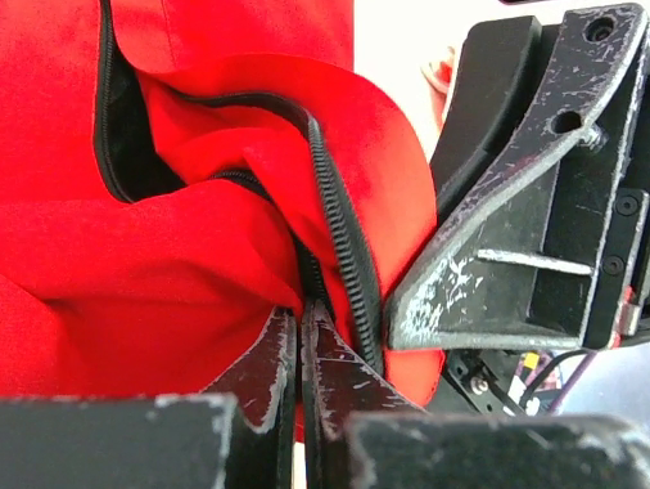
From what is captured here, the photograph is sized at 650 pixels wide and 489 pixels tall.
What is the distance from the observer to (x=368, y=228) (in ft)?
0.371

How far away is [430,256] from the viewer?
11.6 cm

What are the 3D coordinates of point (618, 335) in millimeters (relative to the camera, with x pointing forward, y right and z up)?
(153, 88, -27)

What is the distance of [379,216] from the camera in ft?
0.377

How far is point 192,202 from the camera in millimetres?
141

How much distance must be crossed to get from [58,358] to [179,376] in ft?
0.130

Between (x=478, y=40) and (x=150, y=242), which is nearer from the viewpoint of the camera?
(x=150, y=242)

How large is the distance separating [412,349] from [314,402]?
0.130ft

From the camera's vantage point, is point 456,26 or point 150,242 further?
point 456,26

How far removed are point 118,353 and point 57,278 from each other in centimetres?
3.0

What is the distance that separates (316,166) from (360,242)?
2.1cm

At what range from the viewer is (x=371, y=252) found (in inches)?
4.43

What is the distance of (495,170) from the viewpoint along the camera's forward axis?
0.427 ft

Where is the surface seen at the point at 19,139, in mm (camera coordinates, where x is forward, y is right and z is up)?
(198, -125, 43)

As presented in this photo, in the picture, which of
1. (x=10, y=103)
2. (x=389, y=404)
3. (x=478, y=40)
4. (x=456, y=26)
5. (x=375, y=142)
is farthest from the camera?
(x=456, y=26)

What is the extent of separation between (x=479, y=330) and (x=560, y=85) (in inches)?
2.87

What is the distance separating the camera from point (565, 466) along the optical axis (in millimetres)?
32

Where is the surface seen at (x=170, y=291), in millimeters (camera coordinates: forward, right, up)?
(144, -45, -14)

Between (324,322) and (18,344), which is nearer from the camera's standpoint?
(324,322)

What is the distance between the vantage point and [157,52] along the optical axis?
0.662ft

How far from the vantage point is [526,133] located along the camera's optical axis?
0.453ft

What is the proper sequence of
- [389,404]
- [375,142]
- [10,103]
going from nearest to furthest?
[389,404] → [375,142] → [10,103]

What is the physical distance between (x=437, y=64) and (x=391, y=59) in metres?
0.059
